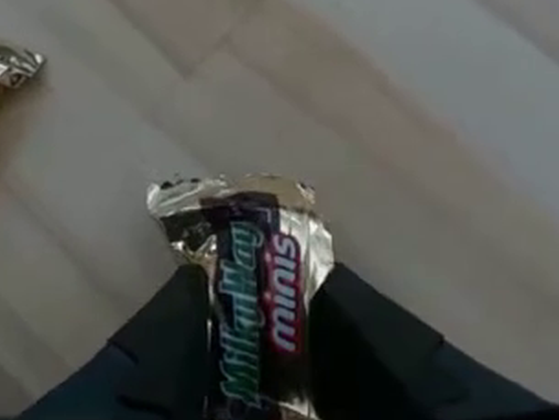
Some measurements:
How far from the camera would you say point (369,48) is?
0.116 m

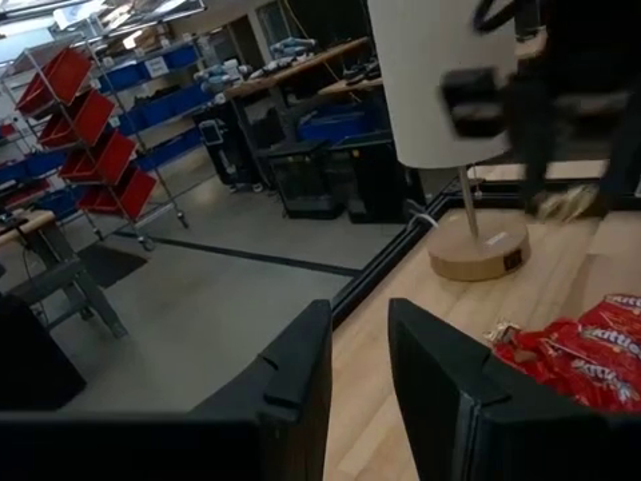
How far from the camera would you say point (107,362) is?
2.405 m

